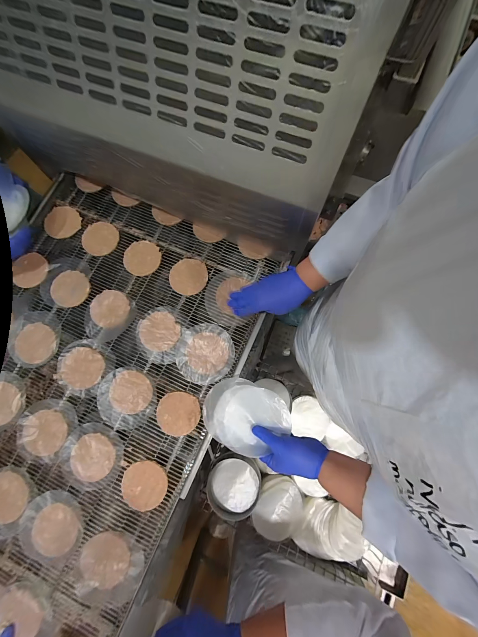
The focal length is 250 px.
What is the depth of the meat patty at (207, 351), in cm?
51.7
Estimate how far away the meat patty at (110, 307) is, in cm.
54.8
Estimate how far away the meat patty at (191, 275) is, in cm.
55.8
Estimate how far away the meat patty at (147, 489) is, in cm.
46.9
